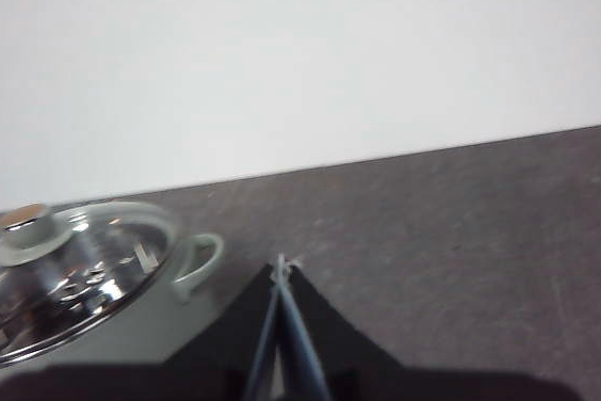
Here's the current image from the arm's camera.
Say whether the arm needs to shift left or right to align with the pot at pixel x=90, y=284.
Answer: left
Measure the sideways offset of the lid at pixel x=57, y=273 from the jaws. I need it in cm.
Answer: left 23.4 centimeters
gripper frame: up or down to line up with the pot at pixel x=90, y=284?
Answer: down
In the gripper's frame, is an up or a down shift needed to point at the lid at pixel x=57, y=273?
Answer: down
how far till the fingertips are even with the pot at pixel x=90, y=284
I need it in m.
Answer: around 0.333 meters
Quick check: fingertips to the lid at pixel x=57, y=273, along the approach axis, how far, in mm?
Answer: around 325 millimeters
